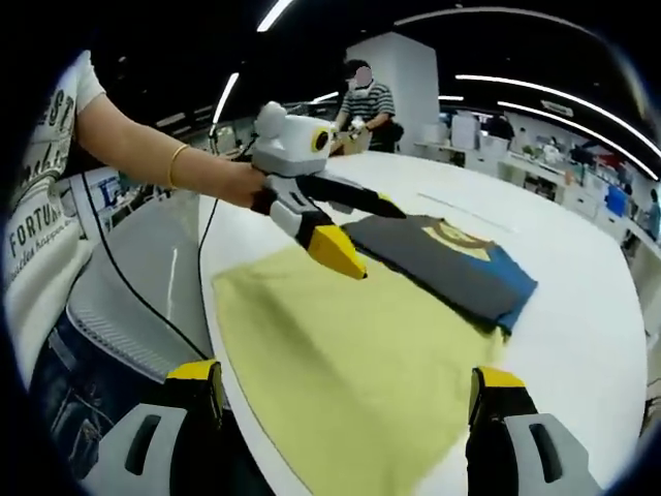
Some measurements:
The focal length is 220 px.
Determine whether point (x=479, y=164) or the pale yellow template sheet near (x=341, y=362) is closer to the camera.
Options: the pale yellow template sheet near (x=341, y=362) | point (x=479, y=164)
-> the pale yellow template sheet near (x=341, y=362)
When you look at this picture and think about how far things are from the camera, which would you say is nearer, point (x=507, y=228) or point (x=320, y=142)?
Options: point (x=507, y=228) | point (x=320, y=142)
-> point (x=320, y=142)
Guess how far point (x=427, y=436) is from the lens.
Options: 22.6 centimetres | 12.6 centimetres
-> 12.6 centimetres
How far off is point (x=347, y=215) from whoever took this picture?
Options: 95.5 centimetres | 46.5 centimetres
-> 46.5 centimetres
